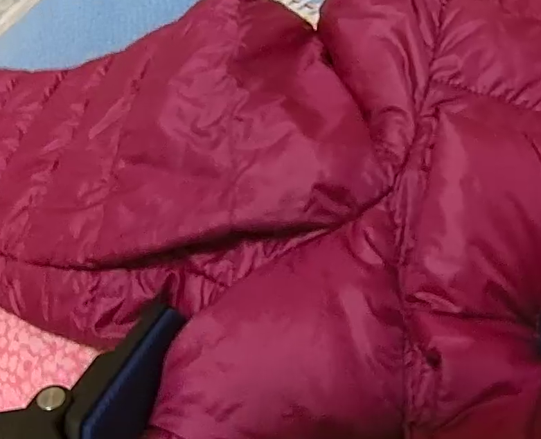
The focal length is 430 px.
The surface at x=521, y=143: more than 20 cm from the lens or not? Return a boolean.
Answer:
False
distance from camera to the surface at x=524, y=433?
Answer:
About 7.7 cm.
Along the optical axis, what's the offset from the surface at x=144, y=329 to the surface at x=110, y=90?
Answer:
7.9 cm behind.
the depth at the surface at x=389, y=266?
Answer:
Around 10.4 cm.
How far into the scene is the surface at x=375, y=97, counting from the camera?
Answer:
Maybe 13.7 cm.
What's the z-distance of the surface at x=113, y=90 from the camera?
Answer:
Estimated at 17.7 cm.
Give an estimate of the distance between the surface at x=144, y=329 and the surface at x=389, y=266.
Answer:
Around 6.4 cm, point to point.
